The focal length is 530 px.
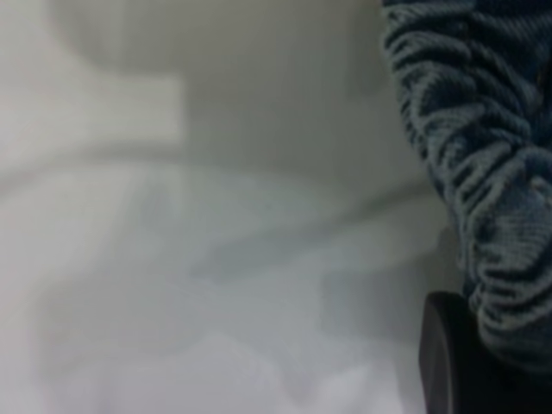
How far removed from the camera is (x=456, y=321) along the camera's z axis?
0.365 ft

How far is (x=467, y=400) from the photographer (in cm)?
8.4

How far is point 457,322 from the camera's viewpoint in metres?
0.11

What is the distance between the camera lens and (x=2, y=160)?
126mm

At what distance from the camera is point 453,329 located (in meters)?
0.11

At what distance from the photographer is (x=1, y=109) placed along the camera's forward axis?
4.91 inches
